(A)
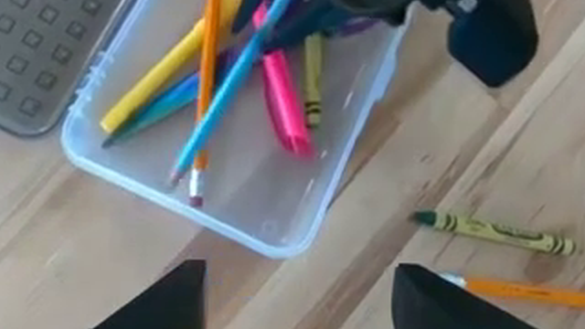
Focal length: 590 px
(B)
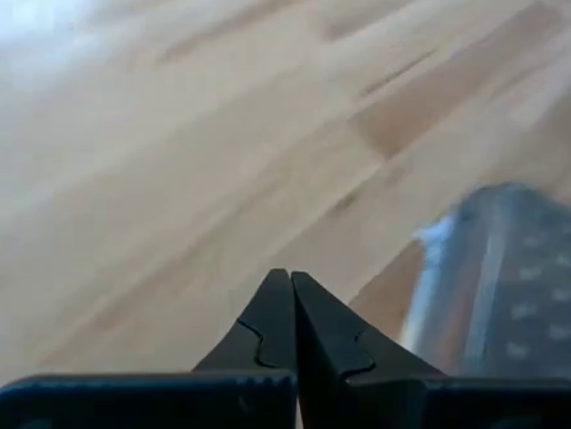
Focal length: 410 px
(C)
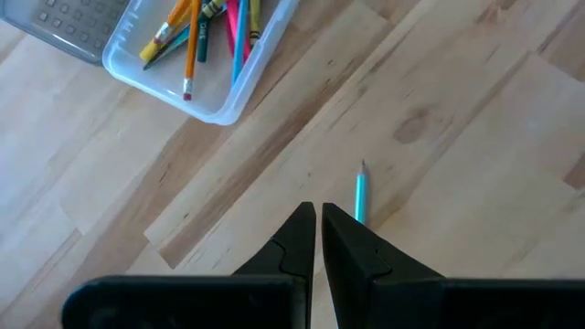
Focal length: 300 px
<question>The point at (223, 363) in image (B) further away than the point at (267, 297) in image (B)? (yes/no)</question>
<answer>No.</answer>
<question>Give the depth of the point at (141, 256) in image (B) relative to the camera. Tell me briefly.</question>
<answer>Estimated at 18.5cm.</answer>
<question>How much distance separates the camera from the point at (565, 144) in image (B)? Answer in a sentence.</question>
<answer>That's 30.6cm.</answer>
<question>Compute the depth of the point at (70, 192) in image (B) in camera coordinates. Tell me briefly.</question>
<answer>18.8cm or so.</answer>
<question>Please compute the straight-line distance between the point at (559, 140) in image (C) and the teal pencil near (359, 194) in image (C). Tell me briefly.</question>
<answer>roughly 14.4cm</answer>
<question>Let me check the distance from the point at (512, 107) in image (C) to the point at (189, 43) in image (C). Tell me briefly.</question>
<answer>approx 26.7cm</answer>
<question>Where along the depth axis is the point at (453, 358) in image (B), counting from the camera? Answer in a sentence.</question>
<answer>The point at (453, 358) in image (B) sits about 18.2cm away.</answer>
